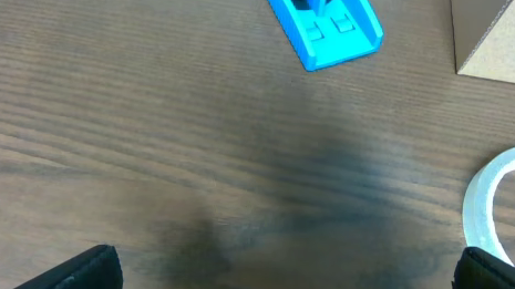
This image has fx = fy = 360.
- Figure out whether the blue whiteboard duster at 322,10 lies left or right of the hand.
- right
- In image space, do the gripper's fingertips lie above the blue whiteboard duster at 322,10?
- no
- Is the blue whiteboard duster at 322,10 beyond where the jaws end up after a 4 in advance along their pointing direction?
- yes
